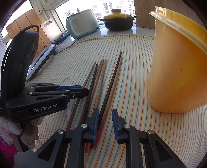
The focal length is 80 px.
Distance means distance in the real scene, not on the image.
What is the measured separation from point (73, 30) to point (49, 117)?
38.8 centimetres

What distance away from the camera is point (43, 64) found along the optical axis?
0.866 ft

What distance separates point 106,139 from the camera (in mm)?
116

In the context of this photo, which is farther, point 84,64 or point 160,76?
point 84,64

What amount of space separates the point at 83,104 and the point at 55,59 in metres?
0.28

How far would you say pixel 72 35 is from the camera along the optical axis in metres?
0.32

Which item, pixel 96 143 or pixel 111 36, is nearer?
pixel 96 143

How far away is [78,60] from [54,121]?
19.2 centimetres

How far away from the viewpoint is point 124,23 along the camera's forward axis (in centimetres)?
26.0

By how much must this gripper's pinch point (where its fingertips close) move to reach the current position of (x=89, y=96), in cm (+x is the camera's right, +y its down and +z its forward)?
(-3.1, -2.2, 3.0)

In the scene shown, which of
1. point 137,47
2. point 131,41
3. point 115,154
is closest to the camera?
point 115,154

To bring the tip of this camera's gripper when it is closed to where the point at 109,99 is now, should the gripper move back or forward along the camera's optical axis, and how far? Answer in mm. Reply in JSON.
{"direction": "forward", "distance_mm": 21}

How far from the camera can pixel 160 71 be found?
7.0 centimetres

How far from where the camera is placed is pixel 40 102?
0.06 m

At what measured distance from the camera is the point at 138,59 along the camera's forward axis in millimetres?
183

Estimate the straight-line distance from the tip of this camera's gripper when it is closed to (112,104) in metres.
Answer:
0.02

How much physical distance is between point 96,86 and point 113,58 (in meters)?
0.10

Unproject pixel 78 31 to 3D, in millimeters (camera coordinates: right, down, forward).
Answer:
(-130, -302, 318)

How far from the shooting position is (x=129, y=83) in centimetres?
15.6

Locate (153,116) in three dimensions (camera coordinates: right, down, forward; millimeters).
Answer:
(87, 47, 114)

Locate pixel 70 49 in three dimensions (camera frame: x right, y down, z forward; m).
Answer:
(-0.149, -0.182, 0.300)

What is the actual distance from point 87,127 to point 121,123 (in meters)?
0.04

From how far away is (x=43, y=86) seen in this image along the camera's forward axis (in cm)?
11.4

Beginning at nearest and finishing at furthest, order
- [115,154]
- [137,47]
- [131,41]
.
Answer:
1. [115,154]
2. [137,47]
3. [131,41]

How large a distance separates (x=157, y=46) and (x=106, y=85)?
121mm

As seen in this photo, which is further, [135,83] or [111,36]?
[111,36]

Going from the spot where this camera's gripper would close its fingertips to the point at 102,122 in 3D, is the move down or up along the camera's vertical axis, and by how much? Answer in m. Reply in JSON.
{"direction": "down", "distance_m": 0.021}
